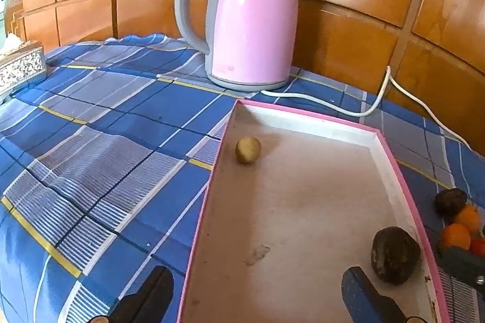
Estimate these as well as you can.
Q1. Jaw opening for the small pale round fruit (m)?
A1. Around 0.025 metres

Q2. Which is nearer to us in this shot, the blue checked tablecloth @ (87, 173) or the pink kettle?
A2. The blue checked tablecloth

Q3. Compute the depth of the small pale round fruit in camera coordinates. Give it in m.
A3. Around 0.247 metres

